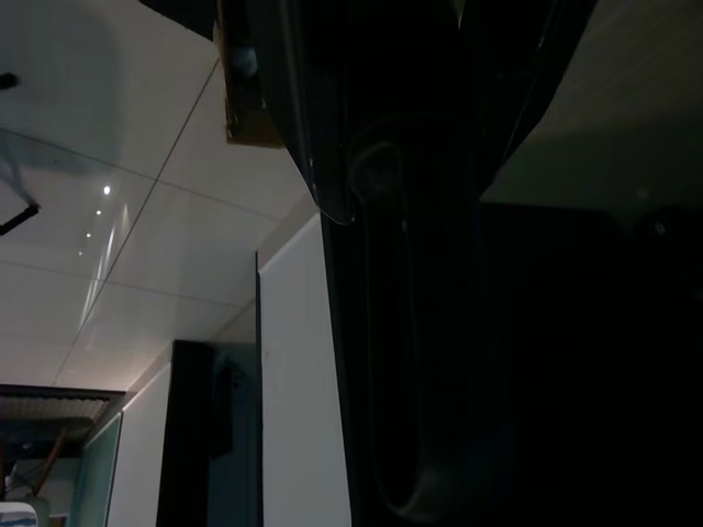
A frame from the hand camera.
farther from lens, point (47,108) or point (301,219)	point (301,219)
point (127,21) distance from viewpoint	77.4 cm
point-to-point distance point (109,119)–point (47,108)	11.0 cm
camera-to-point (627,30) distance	90.3 cm
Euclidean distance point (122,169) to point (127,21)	35.9 cm
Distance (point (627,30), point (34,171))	133.9 cm
